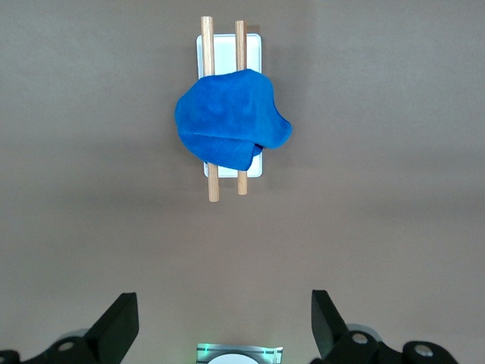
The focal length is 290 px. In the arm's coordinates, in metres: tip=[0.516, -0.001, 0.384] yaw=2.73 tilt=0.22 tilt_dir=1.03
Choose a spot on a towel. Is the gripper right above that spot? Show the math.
Towel: at (228, 117)
Spot straight below the gripper: (243, 169)
Offset right in the picture ≈ -0.017 m
Offset up in the picture ≈ 0.078 m
Picture right, in the arm's axes = (cos(yaw), sin(yaw)) = (cos(2.73), sin(2.73)) = (-0.916, 0.400)
Picture up, in the arm's axes = (-sin(yaw), cos(yaw)) = (-0.400, -0.916)
Move = offset right * picture right + offset up * picture up = -0.017 * (-0.916, 0.400) + 0.078 * (-0.400, -0.916) = (-0.016, -0.078) m
New position = tip + move = (0.516, -0.001) + (-0.016, -0.078) = (0.500, -0.079) m
Length of the move = sqrt((-0.016)^2 + (-0.078)^2) = 0.080 m
Lined up (within 0.02 m)? 0.080 >= 0.02, so no
